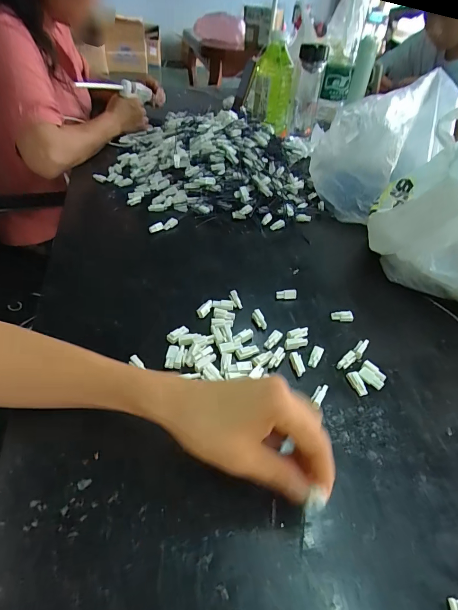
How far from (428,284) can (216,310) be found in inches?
11.20

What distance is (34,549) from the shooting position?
0.771ft

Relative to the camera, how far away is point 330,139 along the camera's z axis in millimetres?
665

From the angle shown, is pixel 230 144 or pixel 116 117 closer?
pixel 230 144

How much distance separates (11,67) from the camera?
2.143ft

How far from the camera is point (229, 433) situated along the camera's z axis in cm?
22.3

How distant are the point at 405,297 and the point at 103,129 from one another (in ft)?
2.52

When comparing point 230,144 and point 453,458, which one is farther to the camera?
point 230,144

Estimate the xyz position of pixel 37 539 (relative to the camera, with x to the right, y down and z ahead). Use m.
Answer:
(-0.133, 0.163, 0.240)

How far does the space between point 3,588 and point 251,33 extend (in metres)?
2.94

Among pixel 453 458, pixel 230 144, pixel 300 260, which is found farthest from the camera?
pixel 230 144

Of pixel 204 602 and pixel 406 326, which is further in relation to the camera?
pixel 406 326

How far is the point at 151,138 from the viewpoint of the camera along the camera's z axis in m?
0.80

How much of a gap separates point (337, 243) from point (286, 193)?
0.14m

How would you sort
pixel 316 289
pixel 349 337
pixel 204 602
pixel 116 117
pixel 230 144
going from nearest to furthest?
pixel 204 602
pixel 349 337
pixel 316 289
pixel 230 144
pixel 116 117

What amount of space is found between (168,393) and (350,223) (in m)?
0.49

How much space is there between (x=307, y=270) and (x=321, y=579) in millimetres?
357

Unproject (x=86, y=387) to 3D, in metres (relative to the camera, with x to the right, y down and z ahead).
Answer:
(-0.111, 0.064, 0.268)

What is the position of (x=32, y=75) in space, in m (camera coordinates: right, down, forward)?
(-0.390, -0.454, 0.684)

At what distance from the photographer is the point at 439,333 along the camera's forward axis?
427mm

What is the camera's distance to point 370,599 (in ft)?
0.75

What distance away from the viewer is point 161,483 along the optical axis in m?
0.27

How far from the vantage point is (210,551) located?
0.791 feet
